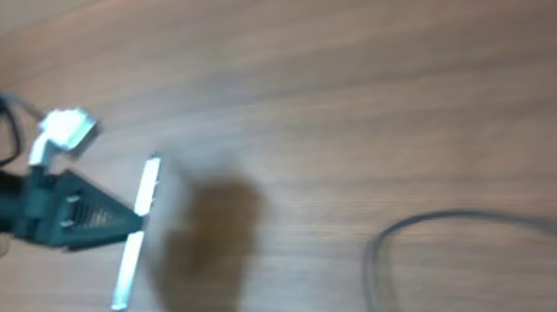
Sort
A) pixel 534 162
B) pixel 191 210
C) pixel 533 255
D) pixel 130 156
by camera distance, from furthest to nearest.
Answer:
pixel 130 156, pixel 191 210, pixel 534 162, pixel 533 255

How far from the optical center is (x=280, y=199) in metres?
0.46

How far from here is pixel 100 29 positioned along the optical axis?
692mm

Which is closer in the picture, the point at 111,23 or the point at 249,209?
the point at 249,209

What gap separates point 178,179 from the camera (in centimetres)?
52.0

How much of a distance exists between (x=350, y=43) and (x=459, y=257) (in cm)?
23.7

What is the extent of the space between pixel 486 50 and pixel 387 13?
0.11 meters

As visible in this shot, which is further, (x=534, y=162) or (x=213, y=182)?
(x=213, y=182)

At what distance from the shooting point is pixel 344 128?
455 millimetres

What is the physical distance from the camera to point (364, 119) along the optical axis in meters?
0.45

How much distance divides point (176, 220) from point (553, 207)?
1.143 ft

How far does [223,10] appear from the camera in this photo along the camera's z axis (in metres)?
0.59

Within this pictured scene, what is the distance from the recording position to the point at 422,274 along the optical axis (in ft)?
1.24

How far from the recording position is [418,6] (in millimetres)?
468

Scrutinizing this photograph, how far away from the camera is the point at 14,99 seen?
731 mm

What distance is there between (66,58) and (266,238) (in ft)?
1.56

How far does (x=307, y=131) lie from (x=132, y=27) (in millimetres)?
344

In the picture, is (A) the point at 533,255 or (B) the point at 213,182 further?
(B) the point at 213,182

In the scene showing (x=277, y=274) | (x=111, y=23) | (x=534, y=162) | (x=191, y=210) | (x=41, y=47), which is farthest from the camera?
(x=41, y=47)

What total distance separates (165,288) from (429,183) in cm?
28.4

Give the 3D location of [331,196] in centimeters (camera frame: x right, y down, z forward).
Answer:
(4.9, 3.8, 43.4)

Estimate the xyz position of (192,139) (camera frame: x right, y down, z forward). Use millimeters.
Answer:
(-101, -19, 533)

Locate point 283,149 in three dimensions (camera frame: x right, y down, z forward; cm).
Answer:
(0.4, -0.6, 47.5)
